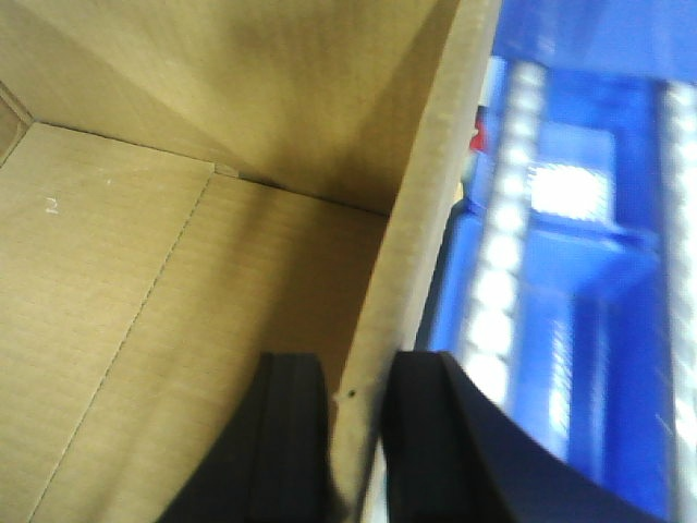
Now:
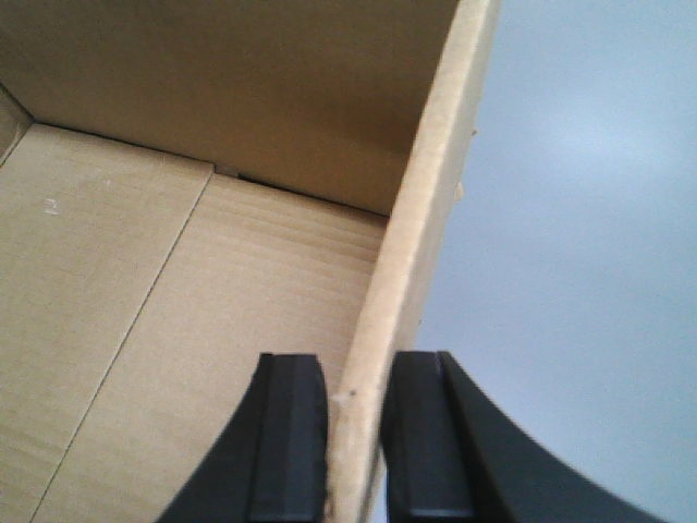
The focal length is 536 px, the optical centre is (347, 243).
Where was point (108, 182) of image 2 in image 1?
[108, 181]
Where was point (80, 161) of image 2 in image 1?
[80, 160]
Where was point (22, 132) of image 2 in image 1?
[23, 131]
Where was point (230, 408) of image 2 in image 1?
[230, 406]
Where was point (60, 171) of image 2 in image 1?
[60, 170]
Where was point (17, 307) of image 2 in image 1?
[18, 306]
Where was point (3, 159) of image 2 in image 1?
[4, 158]
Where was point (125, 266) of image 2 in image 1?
[126, 265]
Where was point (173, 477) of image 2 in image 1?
[174, 475]
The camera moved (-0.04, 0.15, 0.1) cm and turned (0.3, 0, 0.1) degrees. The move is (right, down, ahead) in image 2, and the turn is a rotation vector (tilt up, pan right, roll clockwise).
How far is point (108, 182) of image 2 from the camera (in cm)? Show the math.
Match in image 1: (108, 181)
Lens distortion: small
With the camera's turn undone = (108, 181) rotated by (-0.3, 0, -0.1) degrees = (108, 184)
Disparity in y = 184 - 182 = 2 px, too small to triangulate
Depth ≈ 35.5 cm
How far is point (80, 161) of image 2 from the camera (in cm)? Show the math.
Match in image 1: (80, 160)
Lens distortion: small
With the camera's turn undone = (80, 160) rotated by (-0.3, 0, -0.1) degrees = (80, 163)
Disparity in y = 163 - 161 = 2 px, too small to triangulate
Depth ≈ 36.3 cm
